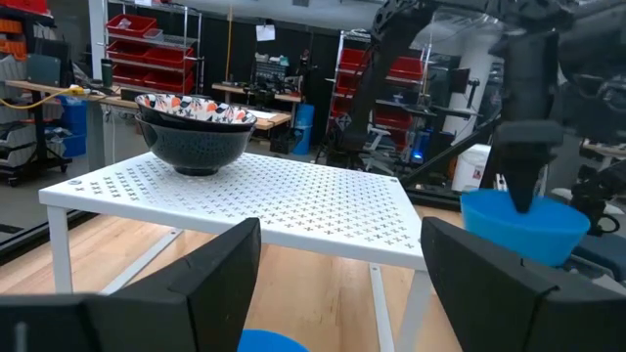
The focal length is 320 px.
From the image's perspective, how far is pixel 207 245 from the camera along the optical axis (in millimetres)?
81

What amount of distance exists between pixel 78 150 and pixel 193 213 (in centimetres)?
321.3

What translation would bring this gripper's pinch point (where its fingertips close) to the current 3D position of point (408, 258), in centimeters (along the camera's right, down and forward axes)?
(5.9, 4.0, 12.6)

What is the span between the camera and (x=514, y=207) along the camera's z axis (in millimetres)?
382

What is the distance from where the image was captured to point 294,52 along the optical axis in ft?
11.25

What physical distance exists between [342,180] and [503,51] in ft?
0.81

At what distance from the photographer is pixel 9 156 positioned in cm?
211.6

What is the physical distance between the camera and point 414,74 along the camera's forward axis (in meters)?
3.45

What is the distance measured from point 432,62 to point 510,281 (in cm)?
380.8

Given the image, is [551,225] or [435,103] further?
[435,103]

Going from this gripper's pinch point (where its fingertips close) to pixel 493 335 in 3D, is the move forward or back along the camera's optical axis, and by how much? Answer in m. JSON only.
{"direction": "back", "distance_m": 0.038}

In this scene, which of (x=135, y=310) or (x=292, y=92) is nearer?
(x=135, y=310)

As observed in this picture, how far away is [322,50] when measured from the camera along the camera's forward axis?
338.1cm

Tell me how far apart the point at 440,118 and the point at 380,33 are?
312.3 centimetres

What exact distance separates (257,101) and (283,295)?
3.14 meters

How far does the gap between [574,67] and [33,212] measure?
8.399 feet

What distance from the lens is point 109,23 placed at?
3438mm

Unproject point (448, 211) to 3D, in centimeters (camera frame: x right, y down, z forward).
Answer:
(31.9, 7.8, 75.9)

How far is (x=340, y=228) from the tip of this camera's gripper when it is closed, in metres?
0.15

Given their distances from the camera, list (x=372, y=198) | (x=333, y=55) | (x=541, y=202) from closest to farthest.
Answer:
(x=372, y=198) < (x=541, y=202) < (x=333, y=55)

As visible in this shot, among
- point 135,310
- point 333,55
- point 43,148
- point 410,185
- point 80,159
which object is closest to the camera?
point 135,310

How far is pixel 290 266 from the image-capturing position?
0.44m

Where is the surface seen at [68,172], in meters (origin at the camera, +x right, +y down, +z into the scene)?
(-1.977, -0.053, 2.511)

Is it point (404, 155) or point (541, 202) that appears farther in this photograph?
point (404, 155)

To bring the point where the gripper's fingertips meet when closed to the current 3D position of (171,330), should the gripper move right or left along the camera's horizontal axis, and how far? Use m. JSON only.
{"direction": "left", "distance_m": 0.034}

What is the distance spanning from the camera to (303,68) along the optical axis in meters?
3.40

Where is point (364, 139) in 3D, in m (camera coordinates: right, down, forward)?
(0.111, -0.091, 0.721)
